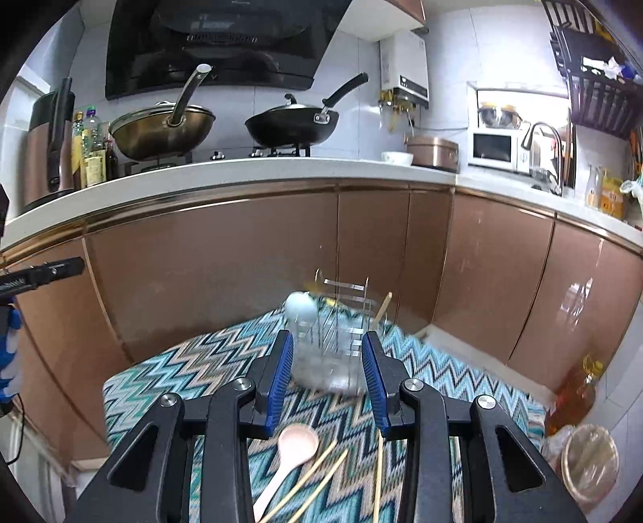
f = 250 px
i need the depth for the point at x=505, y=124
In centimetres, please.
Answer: 93.8 cm
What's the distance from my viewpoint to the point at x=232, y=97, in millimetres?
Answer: 786 mm
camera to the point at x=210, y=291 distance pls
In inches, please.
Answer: 18.5 in
